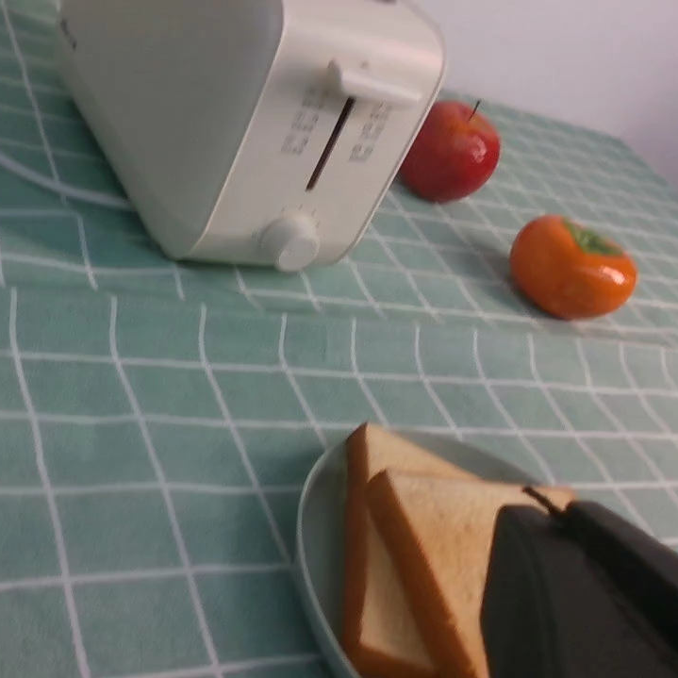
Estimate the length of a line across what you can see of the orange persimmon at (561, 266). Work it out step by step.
Physical size: about 8.4 cm
Endpoints: (513, 243), (626, 299)
Apparent size = sqrt((626 - 513)^2 + (299 - 243)^2) = 126 px
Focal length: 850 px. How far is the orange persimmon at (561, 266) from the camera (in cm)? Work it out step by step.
Distance = focal length * physical size / apparent size = 850 * 8.4 / 126 = 56.7 cm
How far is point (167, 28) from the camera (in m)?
0.44
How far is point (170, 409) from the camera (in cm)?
39.3
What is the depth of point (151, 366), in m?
0.41
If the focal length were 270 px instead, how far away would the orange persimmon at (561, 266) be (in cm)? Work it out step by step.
Distance = focal length * physical size / apparent size = 270 * 8.4 / 126 = 18.0 cm
